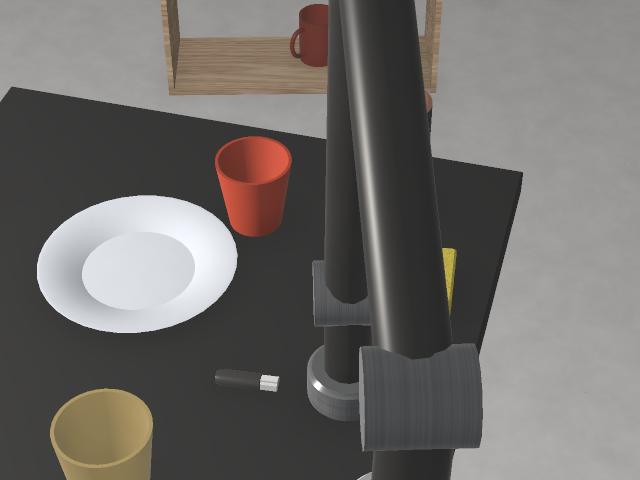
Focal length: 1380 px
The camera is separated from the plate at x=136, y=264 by 131 cm.
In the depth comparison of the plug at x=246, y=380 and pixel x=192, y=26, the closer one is the plug at x=246, y=380.
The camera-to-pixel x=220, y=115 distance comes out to 285 cm.
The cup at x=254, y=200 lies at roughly 131 cm from the camera.
